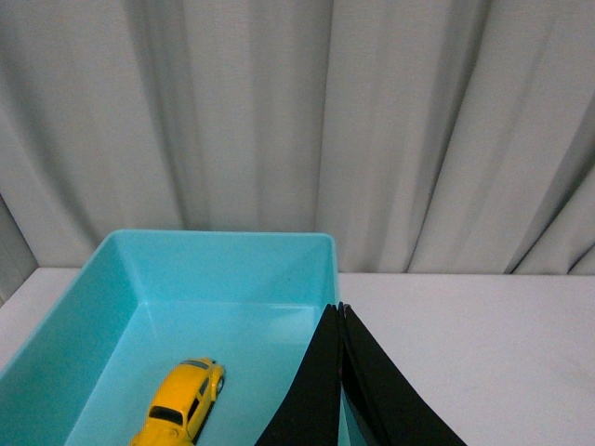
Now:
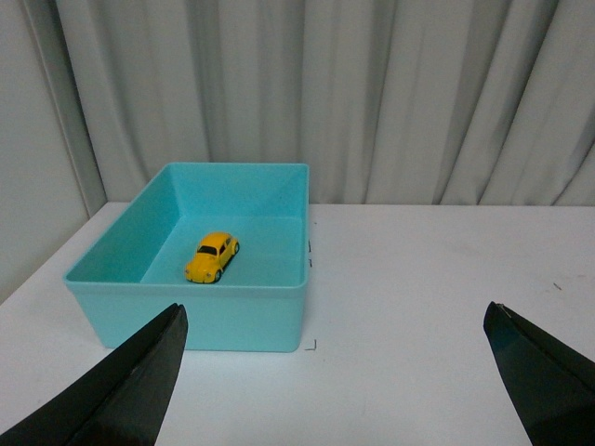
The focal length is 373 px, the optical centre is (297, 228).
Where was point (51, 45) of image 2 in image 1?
out of view
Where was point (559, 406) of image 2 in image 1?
on the gripper
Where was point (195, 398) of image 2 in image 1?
out of view
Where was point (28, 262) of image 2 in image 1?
out of view
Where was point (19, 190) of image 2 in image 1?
out of view
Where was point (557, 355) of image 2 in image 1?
on the gripper
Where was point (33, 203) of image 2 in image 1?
out of view
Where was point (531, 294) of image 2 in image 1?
out of view
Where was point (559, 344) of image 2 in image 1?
on the gripper
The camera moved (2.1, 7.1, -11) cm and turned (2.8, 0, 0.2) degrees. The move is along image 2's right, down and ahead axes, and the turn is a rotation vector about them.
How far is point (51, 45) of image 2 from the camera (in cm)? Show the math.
Match in image 1: out of view, so can't triangulate
Estimated depth: about 54.3 cm
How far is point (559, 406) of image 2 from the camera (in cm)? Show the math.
Match in image 1: it moves with the camera, so can't triangulate
Estimated depth: about 7.6 cm
